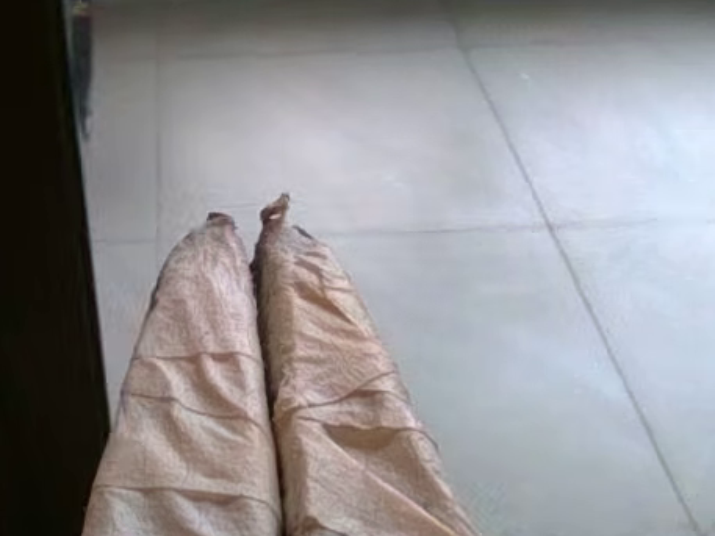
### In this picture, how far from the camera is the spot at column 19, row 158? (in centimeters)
Maybe 59.7 cm.

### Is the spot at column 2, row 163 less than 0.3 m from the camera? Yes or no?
No.

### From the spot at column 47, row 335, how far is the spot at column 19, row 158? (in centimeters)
It's about 14.7 cm.

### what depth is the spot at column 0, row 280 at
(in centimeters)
It's roughly 64.9 cm from the lens.

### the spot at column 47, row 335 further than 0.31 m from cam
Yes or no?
Yes.

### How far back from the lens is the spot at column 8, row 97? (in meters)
It's roughly 0.571 m from the lens.

